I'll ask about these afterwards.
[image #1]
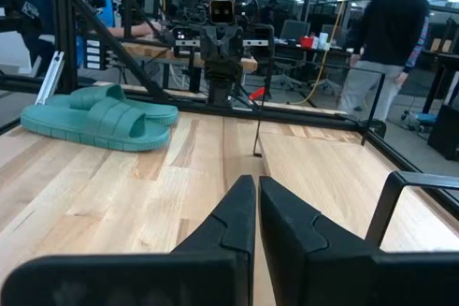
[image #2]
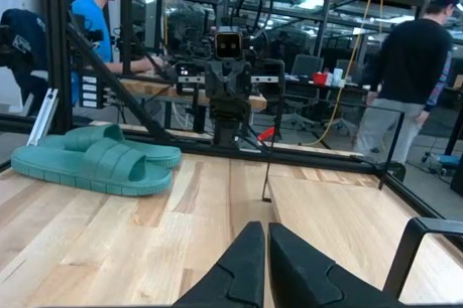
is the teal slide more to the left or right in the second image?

left

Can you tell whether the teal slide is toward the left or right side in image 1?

left

